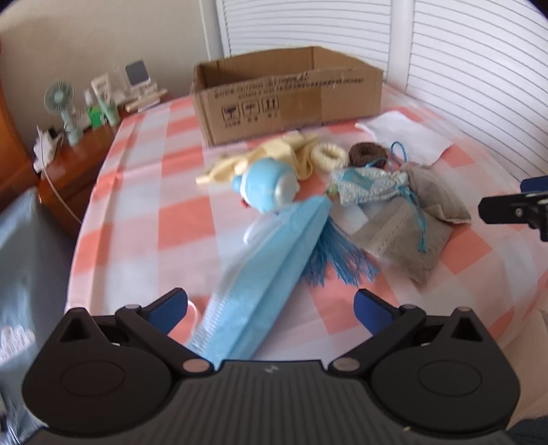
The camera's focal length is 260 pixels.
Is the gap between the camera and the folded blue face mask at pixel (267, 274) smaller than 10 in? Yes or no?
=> yes
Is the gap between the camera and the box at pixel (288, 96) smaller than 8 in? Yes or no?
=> no
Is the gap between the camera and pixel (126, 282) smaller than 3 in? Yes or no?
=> no
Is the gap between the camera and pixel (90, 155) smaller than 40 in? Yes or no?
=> yes
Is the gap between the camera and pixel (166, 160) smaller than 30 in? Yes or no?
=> yes
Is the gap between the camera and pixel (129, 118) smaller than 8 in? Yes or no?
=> no
